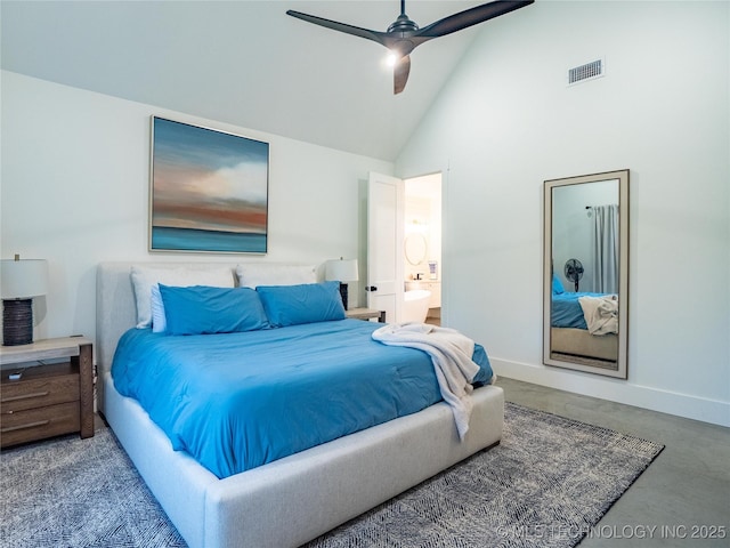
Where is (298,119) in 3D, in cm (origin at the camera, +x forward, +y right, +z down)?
(418, -68, -158)

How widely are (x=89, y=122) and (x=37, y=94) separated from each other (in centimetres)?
33

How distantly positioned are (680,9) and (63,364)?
17.1 feet

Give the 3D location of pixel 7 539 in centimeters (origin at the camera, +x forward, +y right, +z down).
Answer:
(167, -146, 108)

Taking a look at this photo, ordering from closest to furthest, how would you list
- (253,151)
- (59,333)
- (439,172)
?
(59,333) < (253,151) < (439,172)

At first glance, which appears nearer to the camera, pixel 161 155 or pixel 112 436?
pixel 112 436

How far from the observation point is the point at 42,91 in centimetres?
291

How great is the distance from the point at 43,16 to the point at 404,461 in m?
3.48

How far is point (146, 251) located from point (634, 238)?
158 inches

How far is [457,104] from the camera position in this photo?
180 inches

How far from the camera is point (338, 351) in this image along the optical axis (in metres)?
2.27

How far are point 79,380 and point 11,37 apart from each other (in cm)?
226

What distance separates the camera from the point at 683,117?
3.09m

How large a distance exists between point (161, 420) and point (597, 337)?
3.44 metres

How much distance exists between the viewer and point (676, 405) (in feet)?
10.3

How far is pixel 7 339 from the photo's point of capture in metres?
2.61

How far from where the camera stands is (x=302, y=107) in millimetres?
4102

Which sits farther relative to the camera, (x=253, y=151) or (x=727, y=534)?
(x=253, y=151)

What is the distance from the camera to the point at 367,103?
443 centimetres

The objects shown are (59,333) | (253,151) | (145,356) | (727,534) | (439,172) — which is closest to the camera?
(727,534)

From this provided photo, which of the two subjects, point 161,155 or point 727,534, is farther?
point 161,155

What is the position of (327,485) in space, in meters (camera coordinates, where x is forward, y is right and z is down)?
(1.66, -0.15, 0.86)

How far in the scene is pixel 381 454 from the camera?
1856 millimetres
